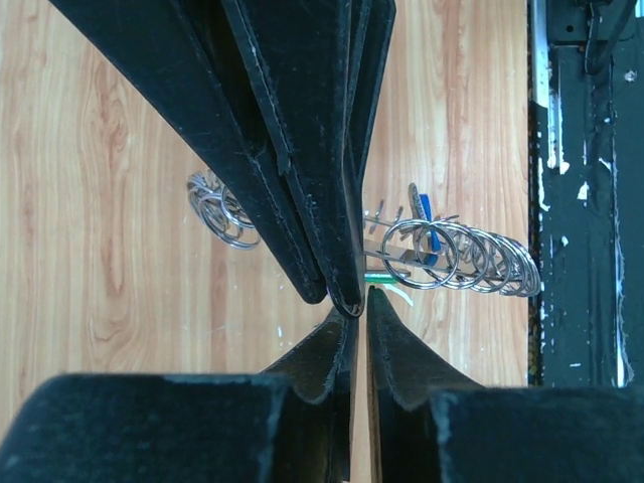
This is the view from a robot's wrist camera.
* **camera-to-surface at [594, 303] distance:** 342 millimetres
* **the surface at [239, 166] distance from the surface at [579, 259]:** 353 millimetres
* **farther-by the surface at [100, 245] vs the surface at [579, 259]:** 61 millimetres
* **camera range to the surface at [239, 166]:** 81 millimetres
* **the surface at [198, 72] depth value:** 68 millimetres
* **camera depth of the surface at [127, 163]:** 406 millimetres
